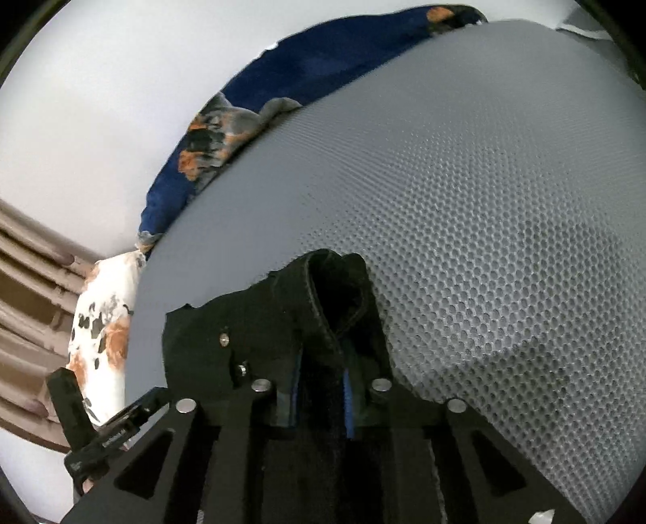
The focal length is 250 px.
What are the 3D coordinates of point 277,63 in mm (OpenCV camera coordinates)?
(-72, -335, 286)

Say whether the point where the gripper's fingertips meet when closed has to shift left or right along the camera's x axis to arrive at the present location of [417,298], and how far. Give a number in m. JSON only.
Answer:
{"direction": "right", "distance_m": 0.053}

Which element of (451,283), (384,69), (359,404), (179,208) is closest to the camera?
(359,404)

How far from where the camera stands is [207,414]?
0.067m

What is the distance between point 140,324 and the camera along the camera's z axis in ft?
1.601

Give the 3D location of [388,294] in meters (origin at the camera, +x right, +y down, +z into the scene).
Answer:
(0.040, 0.012, 0.147)

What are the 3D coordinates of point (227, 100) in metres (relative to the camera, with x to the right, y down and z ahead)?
(-0.164, -0.302, 0.333)

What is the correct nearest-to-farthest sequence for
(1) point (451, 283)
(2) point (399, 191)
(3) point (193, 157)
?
(1) point (451, 283) → (2) point (399, 191) → (3) point (193, 157)

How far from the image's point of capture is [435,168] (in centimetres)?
15.8

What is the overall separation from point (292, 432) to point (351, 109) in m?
0.322

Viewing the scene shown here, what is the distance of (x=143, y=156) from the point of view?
1.552 feet

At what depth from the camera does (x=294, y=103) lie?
13.21 inches

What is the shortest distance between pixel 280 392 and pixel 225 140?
0.451 m

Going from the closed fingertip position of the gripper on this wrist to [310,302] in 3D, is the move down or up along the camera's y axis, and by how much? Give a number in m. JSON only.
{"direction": "up", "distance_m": 0.025}

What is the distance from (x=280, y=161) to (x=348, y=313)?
0.868 ft

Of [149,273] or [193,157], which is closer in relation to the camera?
[193,157]

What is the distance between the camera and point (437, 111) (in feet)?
0.582

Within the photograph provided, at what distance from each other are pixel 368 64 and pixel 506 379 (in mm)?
405

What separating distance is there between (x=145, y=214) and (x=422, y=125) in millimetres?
687

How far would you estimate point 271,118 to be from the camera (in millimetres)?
364

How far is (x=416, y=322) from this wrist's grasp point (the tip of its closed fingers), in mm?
52

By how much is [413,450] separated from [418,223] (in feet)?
0.447

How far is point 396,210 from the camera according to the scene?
16.7 cm

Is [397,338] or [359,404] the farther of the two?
[397,338]

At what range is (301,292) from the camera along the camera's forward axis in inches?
4.28

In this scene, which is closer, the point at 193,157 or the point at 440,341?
the point at 440,341

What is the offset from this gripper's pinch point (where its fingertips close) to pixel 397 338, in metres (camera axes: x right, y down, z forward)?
(0.041, -0.001, 0.003)
